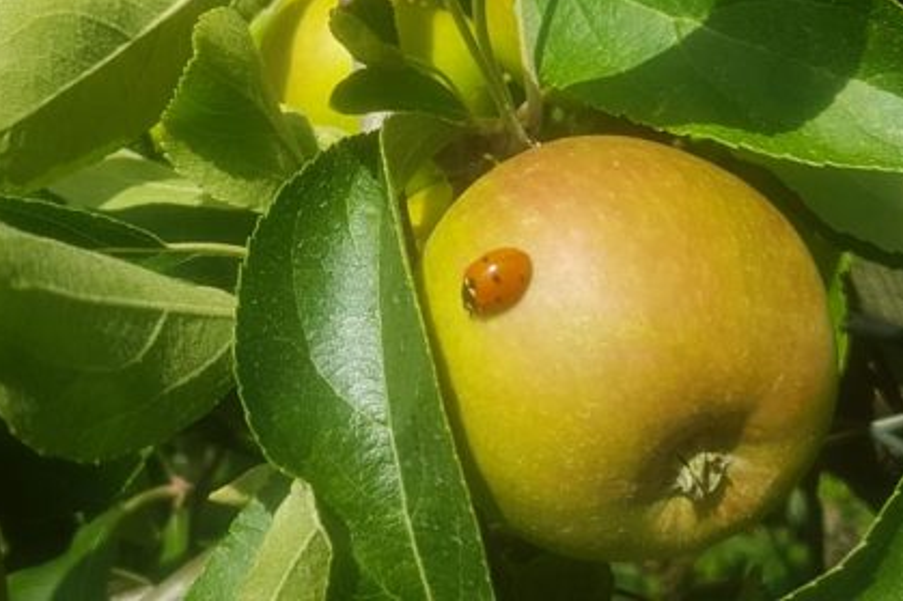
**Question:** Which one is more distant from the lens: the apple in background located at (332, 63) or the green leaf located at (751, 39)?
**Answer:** apple in background

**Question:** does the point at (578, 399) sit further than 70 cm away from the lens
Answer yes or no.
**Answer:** no

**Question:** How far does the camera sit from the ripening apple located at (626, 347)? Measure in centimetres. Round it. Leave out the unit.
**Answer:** 36

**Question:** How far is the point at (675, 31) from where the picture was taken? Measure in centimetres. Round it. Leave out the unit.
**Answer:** 38

